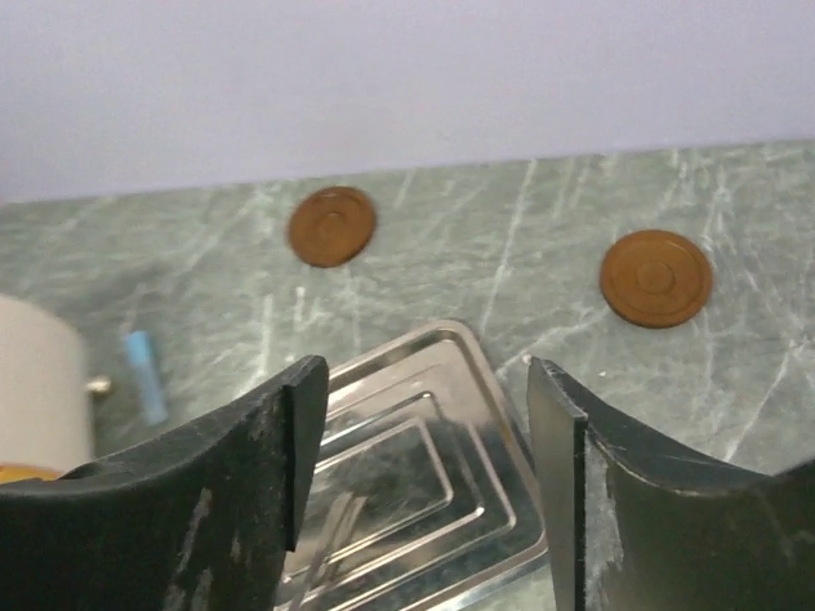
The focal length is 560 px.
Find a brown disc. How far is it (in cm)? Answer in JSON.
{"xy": [657, 270], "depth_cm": 58.1}
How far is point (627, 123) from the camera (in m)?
0.62
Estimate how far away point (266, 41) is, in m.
0.56
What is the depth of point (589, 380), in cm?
55.2
